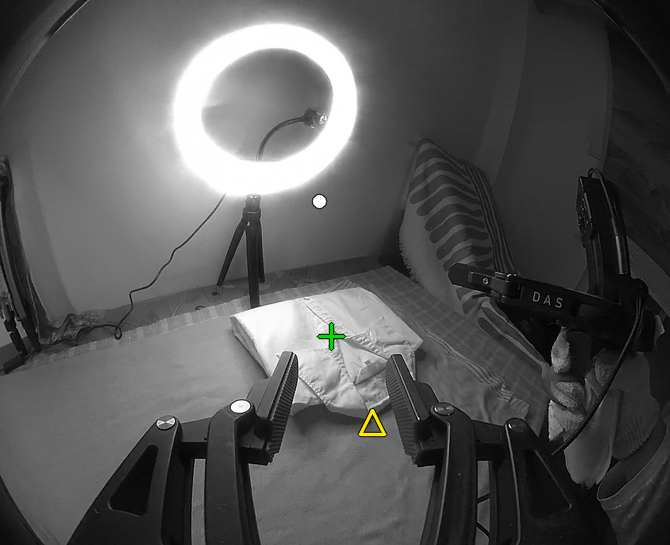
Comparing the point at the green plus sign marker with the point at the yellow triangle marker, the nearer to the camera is the point at the yellow triangle marker.
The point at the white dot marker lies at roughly 57 cm from the camera.
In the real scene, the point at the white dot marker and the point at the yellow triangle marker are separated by 47 cm, point to point.
